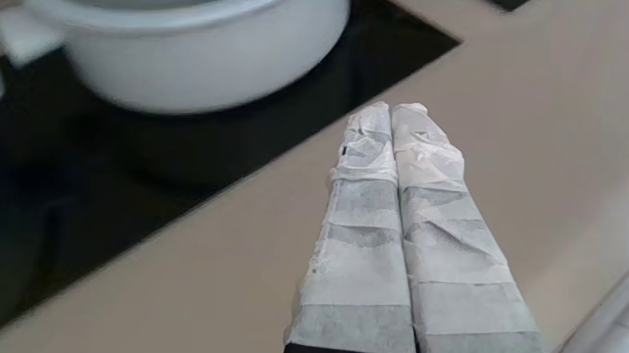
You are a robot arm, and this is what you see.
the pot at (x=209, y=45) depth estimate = 45.9 centimetres.
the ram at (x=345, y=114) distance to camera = Not found.
